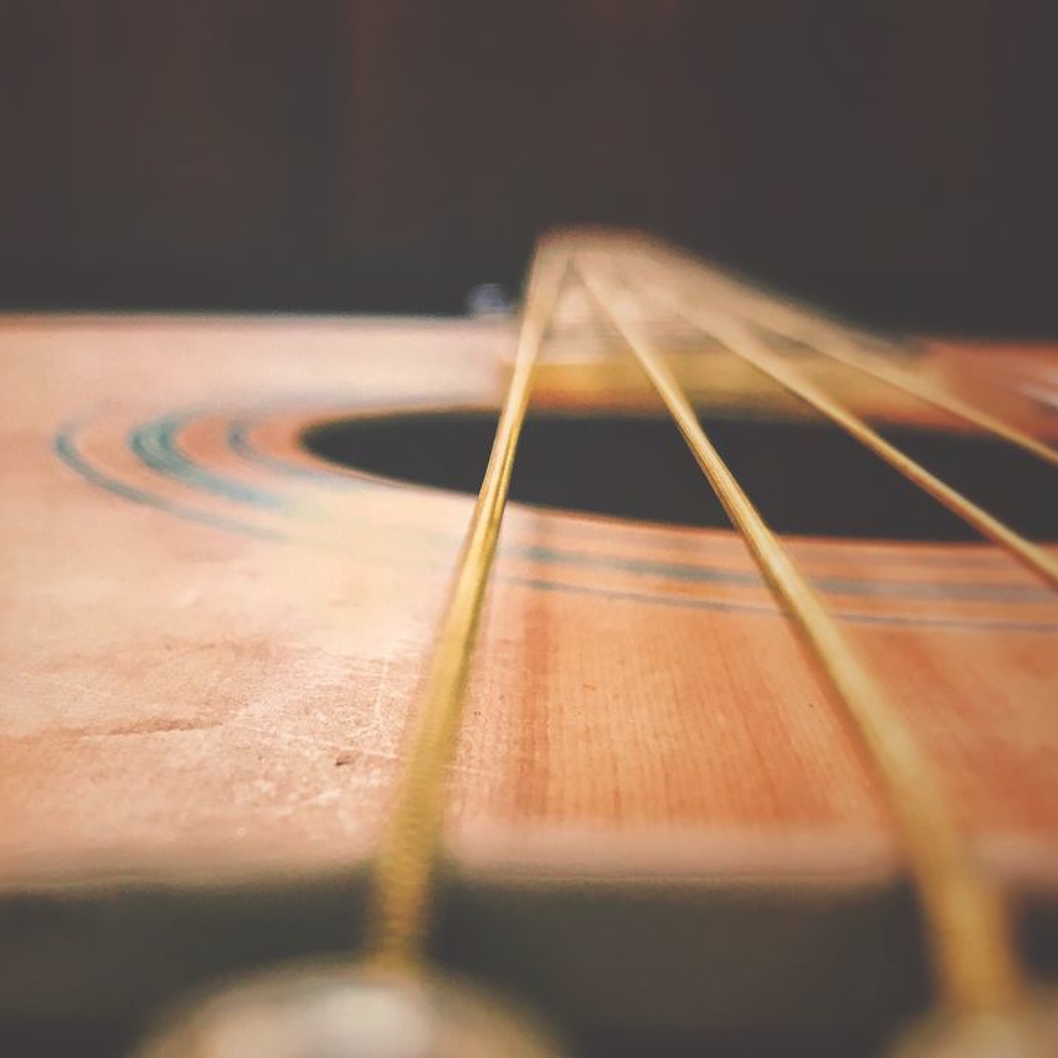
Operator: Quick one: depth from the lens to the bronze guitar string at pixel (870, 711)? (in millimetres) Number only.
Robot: 188
